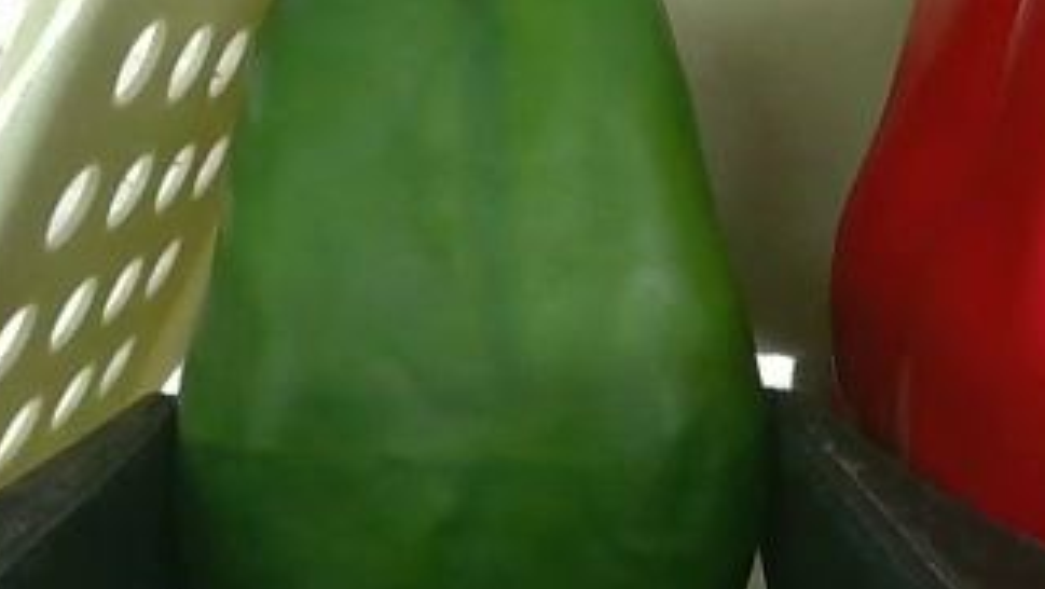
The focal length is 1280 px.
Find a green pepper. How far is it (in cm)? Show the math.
Position in the image: (473, 406)
Edges: (199, 320), (743, 308)
Span in the image = sqrt((743 - 199)^2 + (320 - 308)^2) = 544 px
Actual span ≈ 5.4 cm
Distance = focal length * actual span / span in the image = 1280 * 5.4 / 544 = 12.7 cm
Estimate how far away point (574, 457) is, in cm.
12.2
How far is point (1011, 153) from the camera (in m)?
0.11
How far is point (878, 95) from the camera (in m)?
0.18
